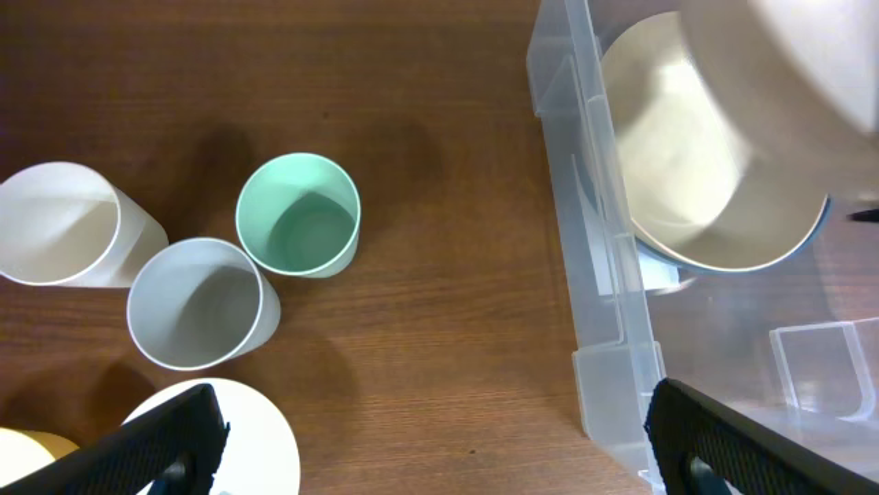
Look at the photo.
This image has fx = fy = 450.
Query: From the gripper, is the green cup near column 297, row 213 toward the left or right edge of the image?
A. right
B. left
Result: B.
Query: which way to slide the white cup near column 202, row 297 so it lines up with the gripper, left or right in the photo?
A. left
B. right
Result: B.
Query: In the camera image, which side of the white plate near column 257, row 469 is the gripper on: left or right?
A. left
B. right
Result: B.
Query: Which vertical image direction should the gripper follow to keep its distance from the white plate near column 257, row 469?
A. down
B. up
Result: B.
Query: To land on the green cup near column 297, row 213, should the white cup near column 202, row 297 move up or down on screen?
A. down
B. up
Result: B.
